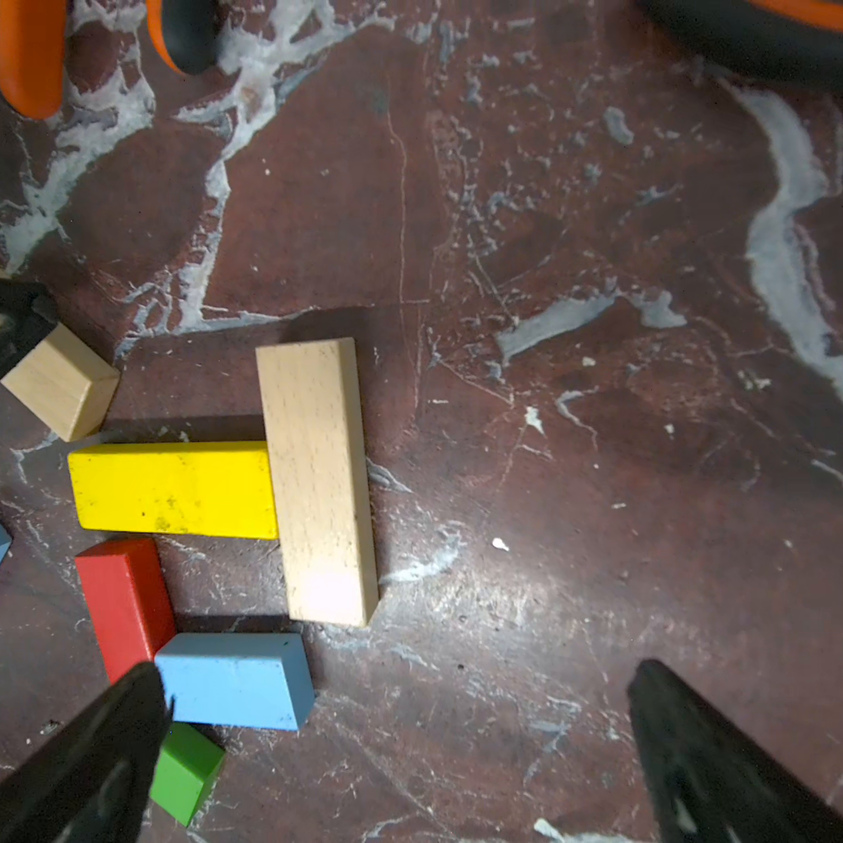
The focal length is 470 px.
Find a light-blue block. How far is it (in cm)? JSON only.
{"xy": [234, 677], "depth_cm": 18.0}
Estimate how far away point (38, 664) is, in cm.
23.9
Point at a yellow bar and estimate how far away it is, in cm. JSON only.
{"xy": [187, 487], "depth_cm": 17.1}
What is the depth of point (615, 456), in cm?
14.0
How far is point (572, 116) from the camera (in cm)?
12.7
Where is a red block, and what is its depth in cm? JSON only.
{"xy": [117, 569], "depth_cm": 18.9}
